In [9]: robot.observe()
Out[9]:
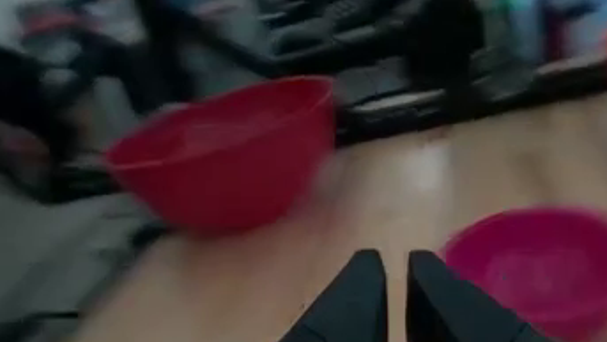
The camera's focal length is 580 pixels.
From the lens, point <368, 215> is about 21.6 inches away.
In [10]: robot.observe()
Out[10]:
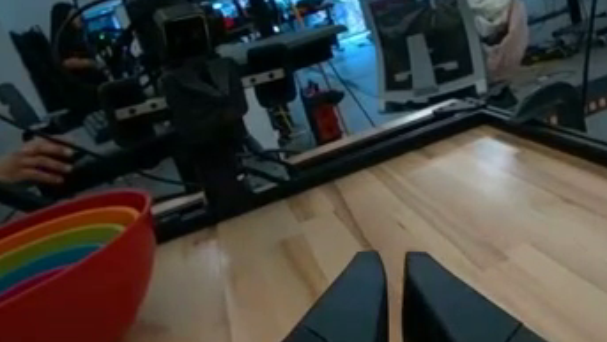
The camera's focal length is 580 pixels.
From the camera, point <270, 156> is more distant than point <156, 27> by 8.3 inches.
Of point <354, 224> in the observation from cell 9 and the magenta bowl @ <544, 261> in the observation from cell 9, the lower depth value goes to the magenta bowl @ <544, 261> in the observation from cell 9.
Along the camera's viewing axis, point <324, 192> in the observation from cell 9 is 25.0 inches out.
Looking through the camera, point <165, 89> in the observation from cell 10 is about 21.8 inches away.
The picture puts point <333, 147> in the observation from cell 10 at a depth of 33.4 inches.
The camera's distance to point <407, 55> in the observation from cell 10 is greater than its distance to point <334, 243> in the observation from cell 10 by 92.1 inches.
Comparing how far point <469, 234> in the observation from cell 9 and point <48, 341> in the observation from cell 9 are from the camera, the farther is point <48, 341> in the observation from cell 9.
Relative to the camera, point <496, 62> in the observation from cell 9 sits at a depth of 28.4 inches.
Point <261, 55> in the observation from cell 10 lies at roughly 23.6 inches from the camera.
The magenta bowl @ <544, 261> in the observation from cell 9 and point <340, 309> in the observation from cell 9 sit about 12.6 inches from each other.
